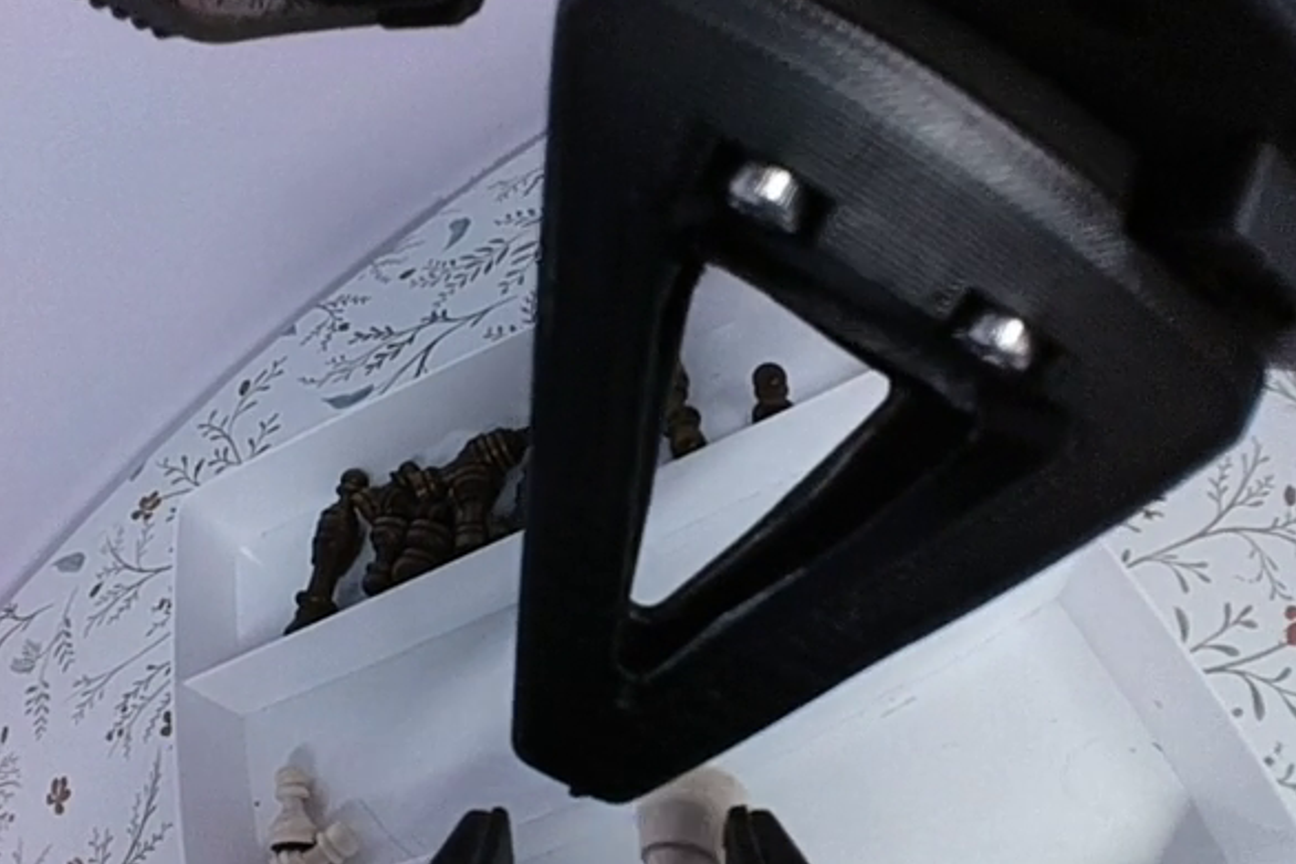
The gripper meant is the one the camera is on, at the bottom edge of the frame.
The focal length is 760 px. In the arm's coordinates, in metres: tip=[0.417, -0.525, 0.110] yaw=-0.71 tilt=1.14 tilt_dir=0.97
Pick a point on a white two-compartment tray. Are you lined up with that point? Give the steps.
White two-compartment tray: pixel (1029, 801)
Spot straight below the gripper: (619, 841)
Error right in the picture ≈ 0.085 m
Error up in the picture ≈ 0.014 m
Picture right, in the arm's axes = (cos(yaw), sin(yaw)) = (cos(-0.71), sin(-0.71)) = (0.758, -0.652)
Picture up, in the arm's axes = (-sin(yaw), cos(yaw)) = (0.652, 0.758)
Move = error right × picture right + error up × picture up = 0.085 × (0.758, -0.652) + 0.014 × (0.652, 0.758) = (0.074, -0.045) m
Target = tip + move = (0.417, -0.525) + (0.074, -0.045) = (0.491, -0.570) m
Distance to move = √(0.074² + (-0.045)²) = 0.087 m
Lined up (within 0.02 m)? 0.087 ≥ 0.02, so no
